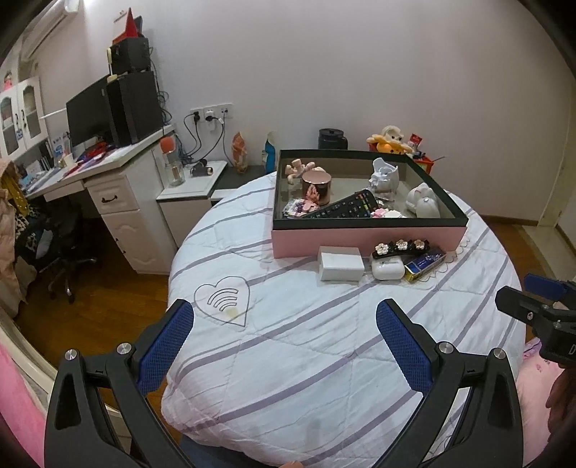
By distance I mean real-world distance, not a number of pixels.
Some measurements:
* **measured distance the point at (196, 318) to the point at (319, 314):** 12.9cm
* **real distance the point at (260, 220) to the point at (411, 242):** 21.9cm
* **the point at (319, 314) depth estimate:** 21.4cm
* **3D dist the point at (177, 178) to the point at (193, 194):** 17.0cm
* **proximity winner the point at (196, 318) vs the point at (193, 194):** the point at (196, 318)
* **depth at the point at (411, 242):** 24.7cm
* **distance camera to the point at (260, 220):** 33.8cm
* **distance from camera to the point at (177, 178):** 103.5cm
